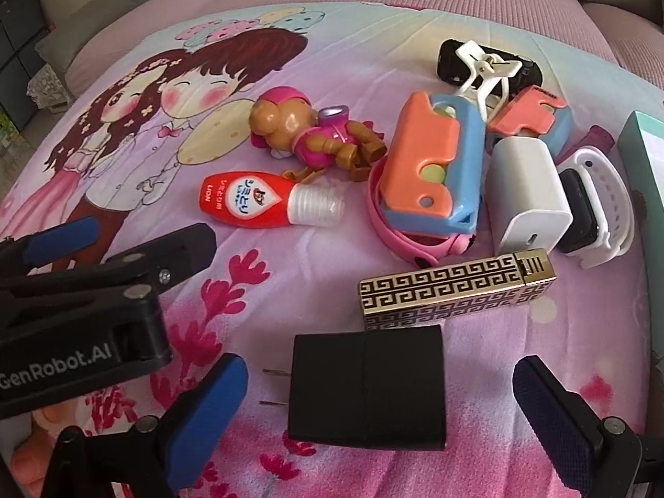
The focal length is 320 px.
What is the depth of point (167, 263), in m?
0.090
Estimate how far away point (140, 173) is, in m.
0.180
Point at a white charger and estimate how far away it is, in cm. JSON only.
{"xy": [530, 212], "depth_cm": 10.9}
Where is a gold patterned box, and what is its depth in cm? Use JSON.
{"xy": [425, 295], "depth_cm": 11.6}
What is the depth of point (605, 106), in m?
0.189
